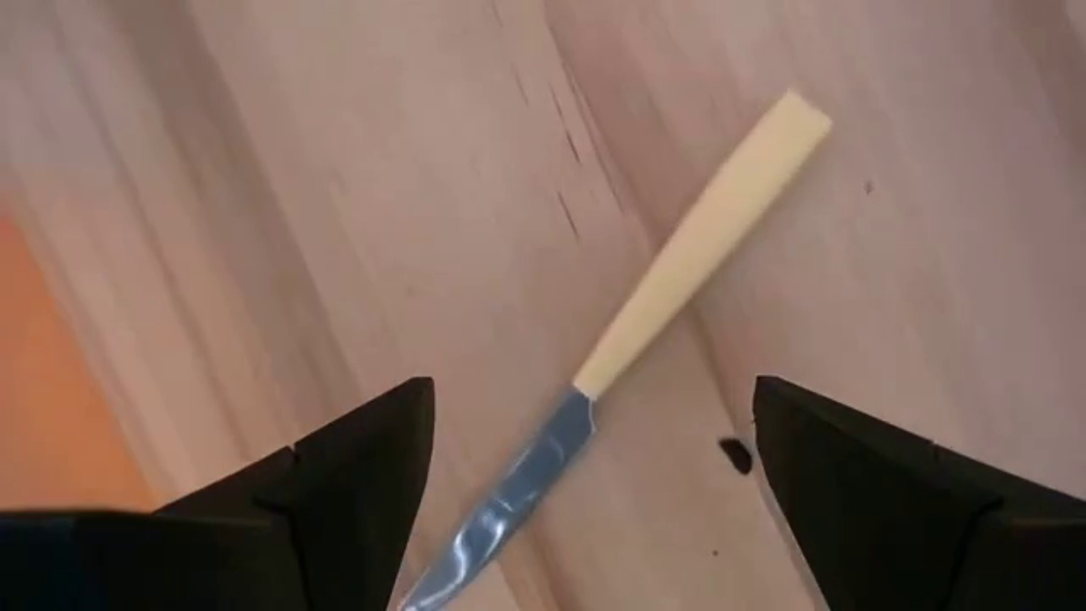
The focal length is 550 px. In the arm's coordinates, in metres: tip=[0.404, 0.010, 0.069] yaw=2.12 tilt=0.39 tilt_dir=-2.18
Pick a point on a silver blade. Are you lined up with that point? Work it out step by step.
Silver blade: pixel (564, 435)
Going straight down, the gripper lands at: (614, 372)
Gap right in the picture ≈ -0.017 m
Gap up in the picture ≈ -0.022 m
Picture right, in the arm's axes = (cos(yaw), sin(yaw)) = (cos(2.12), sin(2.12)) = (-0.522, 0.853)
Picture up, in the arm's axes = (-sin(yaw), cos(yaw)) = (-0.853, -0.522)
Move = gap right * picture right + gap up * picture up = -0.017 * (-0.522, 0.853) + (-0.022) * (-0.853, -0.522) = (0.028, -0.003) m
Target = tip + move = (0.404, 0.010) + (0.028, -0.003) = (0.432, 0.007) m
Length of the move = sqrt(0.028^2 + (-0.003)^2) = 0.028 m
Lined up (within 0.02 m)? 0.028 >= 0.02, so no
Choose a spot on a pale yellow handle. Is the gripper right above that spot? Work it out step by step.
Pale yellow handle: pixel (752, 177)
Going straight down, the gripper lands at: (614, 372)
Gap right in the picture ≈ 0.042 m
Gap up in the picture ≈ 0.060 m
Picture right, in the arm's axes = (cos(yaw), sin(yaw)) = (cos(2.12), sin(2.12)) = (-0.522, 0.853)
Picture up, in the arm's axes = (-sin(yaw), cos(yaw)) = (-0.853, -0.522)
Move = gap right * picture right + gap up * picture up = 0.042 * (-0.522, 0.853) + 0.060 * (-0.853, -0.522) = (-0.073, 0.005) m
Target = tip + move = (0.404, 0.010) + (-0.073, 0.005) = (0.331, 0.015) m
Length of the move = sqrt((-0.073)^2 + 0.005^2) = 0.073 m
Lined up (within 0.02 m)? 0.073 >= 0.02, so no
